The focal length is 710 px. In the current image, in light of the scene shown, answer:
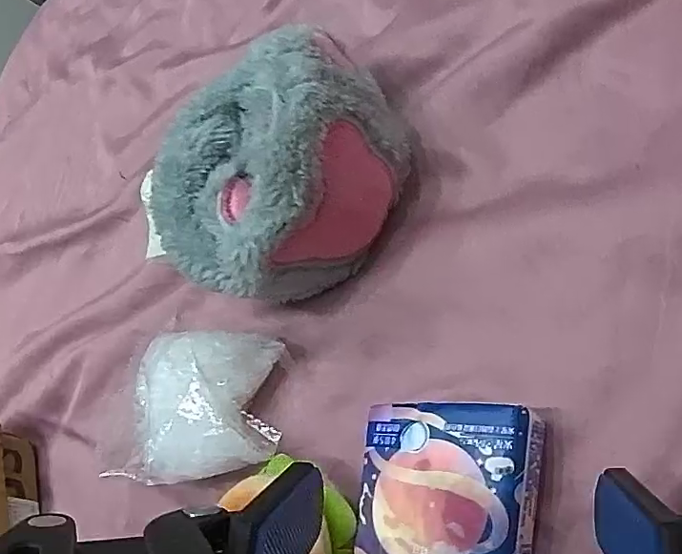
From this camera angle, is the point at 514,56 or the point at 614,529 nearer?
the point at 614,529

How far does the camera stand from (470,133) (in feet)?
0.814

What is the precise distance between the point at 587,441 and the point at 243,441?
0.114 metres

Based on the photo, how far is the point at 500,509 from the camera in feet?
0.581

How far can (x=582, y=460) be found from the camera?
0.596ft

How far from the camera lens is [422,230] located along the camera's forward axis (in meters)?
0.246

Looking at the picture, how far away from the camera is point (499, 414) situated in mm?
186

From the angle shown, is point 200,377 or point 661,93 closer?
point 661,93

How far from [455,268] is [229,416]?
0.092m

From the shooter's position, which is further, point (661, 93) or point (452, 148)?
point (452, 148)

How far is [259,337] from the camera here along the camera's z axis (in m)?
0.262

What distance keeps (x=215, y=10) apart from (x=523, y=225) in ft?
0.893

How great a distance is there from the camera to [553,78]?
23.4cm

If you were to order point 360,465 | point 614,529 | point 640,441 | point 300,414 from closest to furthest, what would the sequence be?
point 614,529 → point 640,441 → point 360,465 → point 300,414

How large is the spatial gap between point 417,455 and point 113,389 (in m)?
0.193

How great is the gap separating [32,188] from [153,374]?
31.0 cm

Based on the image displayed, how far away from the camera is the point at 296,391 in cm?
25.4

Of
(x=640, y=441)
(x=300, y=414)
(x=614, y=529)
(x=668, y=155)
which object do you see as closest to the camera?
(x=614, y=529)

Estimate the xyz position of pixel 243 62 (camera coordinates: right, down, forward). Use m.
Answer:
(-0.036, -0.075, 0.242)

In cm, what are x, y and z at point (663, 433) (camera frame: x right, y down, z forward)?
(8.3, 4.1, 16.9)

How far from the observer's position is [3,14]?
1.549 m

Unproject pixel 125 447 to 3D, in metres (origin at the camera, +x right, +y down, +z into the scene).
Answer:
(-0.101, 0.077, 0.312)

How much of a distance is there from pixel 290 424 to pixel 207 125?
0.109 meters
